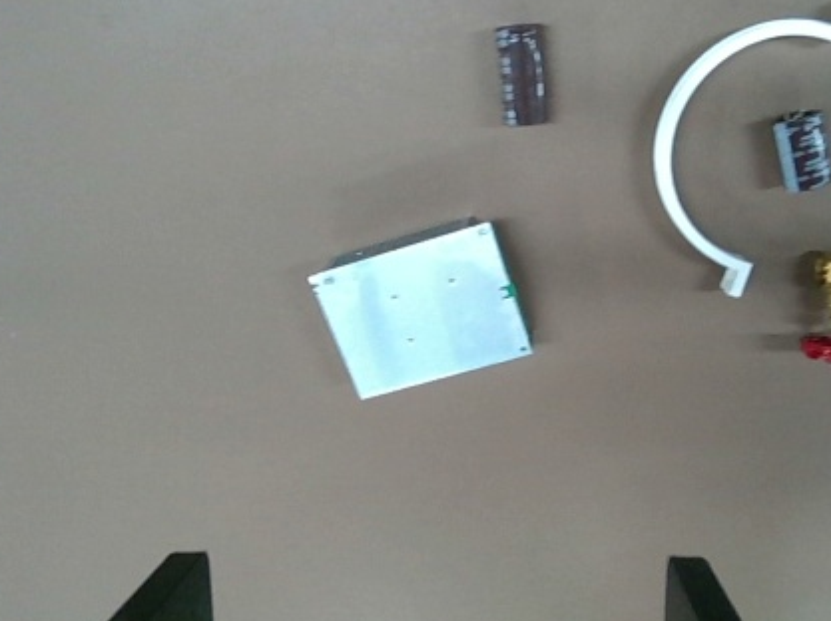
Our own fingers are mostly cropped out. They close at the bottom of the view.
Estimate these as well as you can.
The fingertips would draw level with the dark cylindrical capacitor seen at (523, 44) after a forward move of 337 mm.
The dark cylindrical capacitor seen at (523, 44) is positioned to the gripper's right.
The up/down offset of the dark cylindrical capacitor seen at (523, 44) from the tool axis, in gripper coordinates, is 198 mm up.
